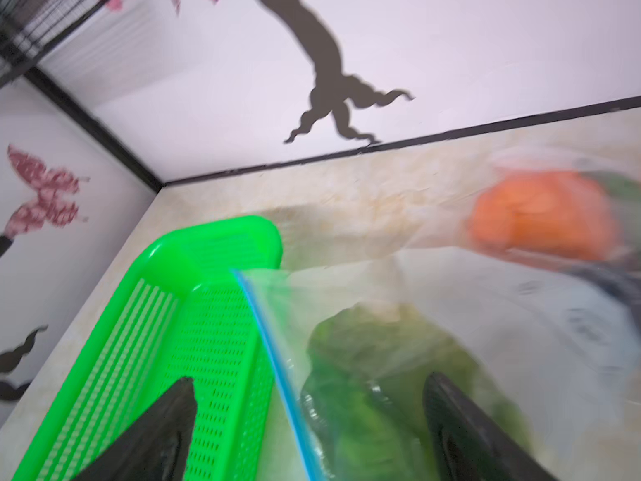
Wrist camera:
Input: Say the depth of the surface at (229, 335). A rough figure will do.
Output: 38 cm
Input: Depth order question: does the surface at (229, 187) come after the surface at (458, 27) going away from the camera? Yes or no?
Output: yes
Input: Estimate depth: the surface at (580, 202). A rough figure will do.
Output: 28 cm
Input: How do the surface at (165, 126) and the surface at (299, 63) compare, which is closer to the camera?
Output: the surface at (299, 63)
Input: How far from the surface at (580, 202) is the surface at (229, 335)? A rough figure will do.
Output: 42 cm
Input: distance from camera to the surface at (360, 174)? A rough figure will do.
Output: 46 cm
